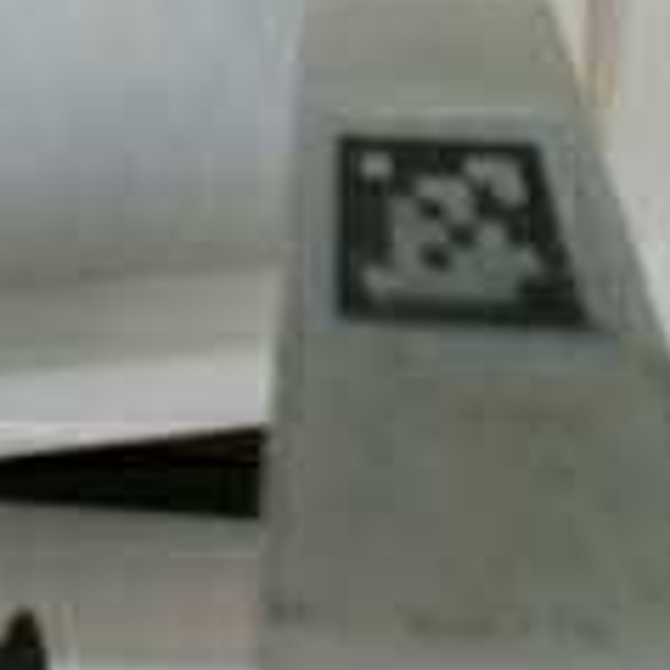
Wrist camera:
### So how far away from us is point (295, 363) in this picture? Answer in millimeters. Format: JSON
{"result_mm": 69}

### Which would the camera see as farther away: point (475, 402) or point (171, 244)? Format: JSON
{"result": "point (171, 244)"}

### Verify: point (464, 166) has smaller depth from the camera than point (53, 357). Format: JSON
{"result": true}

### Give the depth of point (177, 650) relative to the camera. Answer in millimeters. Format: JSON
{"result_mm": 139}

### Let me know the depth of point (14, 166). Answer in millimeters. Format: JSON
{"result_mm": 145}

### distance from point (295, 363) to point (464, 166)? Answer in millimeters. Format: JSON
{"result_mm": 25}

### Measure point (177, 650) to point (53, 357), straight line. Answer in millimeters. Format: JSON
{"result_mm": 32}

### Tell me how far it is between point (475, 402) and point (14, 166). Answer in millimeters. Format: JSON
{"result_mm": 102}

